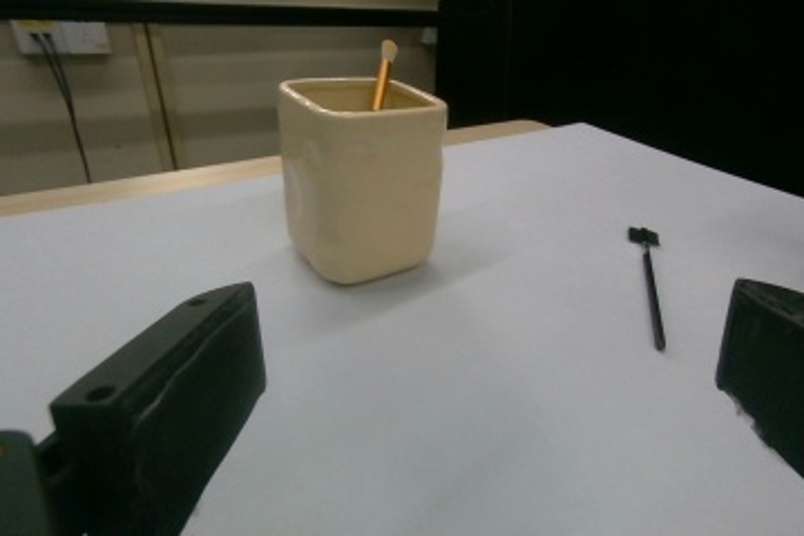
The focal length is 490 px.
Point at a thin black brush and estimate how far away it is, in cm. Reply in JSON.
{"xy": [648, 286], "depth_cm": 33.9}
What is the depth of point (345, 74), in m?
1.645
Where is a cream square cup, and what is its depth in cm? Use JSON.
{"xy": [360, 177], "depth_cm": 26.4}
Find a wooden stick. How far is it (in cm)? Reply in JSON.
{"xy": [383, 70], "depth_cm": 32.0}
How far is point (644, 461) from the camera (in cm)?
21.7
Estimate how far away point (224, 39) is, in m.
1.340
